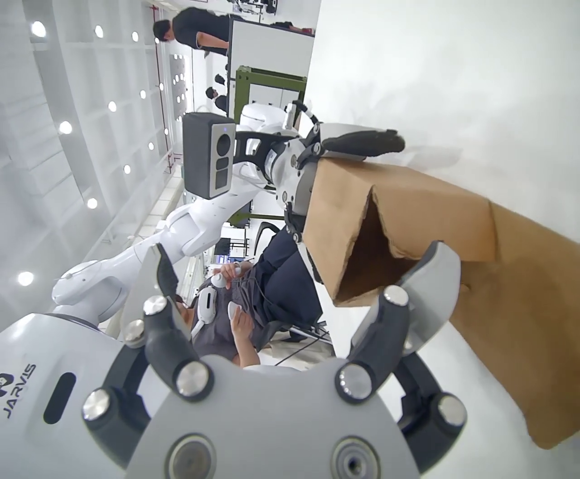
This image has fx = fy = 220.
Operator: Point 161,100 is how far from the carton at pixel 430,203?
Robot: The carton at pixel 430,203 and point 161,100 sit about 776.1 cm from each other.
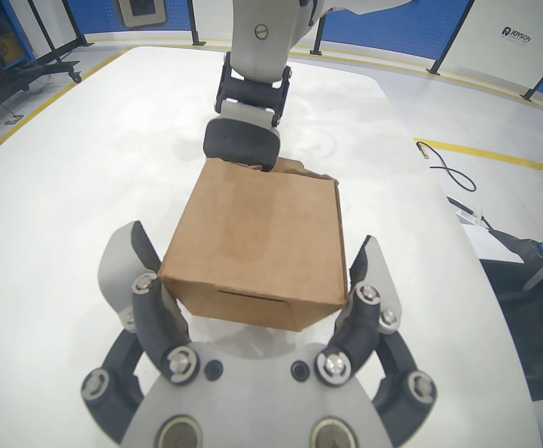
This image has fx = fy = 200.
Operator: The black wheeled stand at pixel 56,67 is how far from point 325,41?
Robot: Point 325,41 and the black wheeled stand at pixel 56,67 sit about 280.1 cm from each other.
